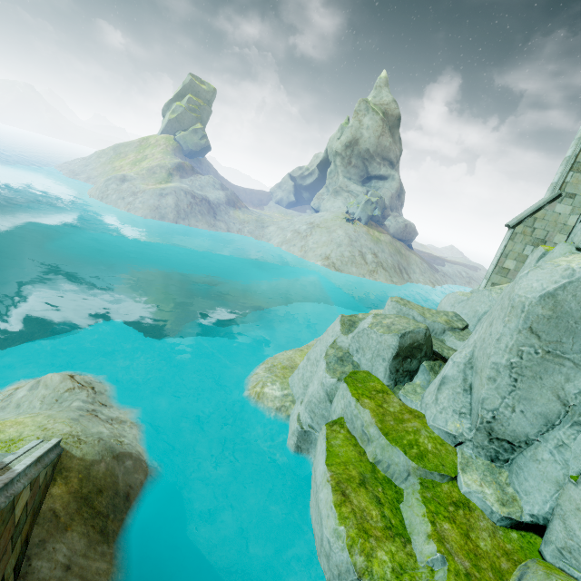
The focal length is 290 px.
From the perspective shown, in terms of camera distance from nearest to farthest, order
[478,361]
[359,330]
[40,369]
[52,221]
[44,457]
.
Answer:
[44,457] < [478,361] < [359,330] < [40,369] < [52,221]

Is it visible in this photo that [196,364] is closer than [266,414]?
No

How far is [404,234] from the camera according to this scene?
50.2 meters

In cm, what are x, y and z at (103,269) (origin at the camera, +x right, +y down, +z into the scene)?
(-1966, -224, 3047)

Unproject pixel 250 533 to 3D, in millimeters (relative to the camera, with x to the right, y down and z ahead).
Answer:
(-1045, 6283, 7516)

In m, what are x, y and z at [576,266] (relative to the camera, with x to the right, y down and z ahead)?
(5.36, -0.45, 5.45)

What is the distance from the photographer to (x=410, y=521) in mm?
5672

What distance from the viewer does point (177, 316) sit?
1134 inches

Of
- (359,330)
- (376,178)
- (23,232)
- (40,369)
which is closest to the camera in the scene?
(359,330)

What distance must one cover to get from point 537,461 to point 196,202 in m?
44.4

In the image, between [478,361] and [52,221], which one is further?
[52,221]

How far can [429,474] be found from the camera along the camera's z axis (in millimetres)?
6180

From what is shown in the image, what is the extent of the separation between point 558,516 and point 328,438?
4.38 metres

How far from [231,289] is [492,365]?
29.7 m

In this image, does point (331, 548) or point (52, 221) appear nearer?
point (331, 548)

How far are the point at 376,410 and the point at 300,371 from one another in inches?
183

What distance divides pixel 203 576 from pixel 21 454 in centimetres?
462

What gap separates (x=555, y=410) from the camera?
18.8 ft

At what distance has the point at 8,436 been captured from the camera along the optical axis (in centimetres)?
623

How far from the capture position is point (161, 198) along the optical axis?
40188mm

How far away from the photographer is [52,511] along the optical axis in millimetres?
5328

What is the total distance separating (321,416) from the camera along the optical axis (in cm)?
908

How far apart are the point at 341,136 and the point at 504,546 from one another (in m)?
59.2
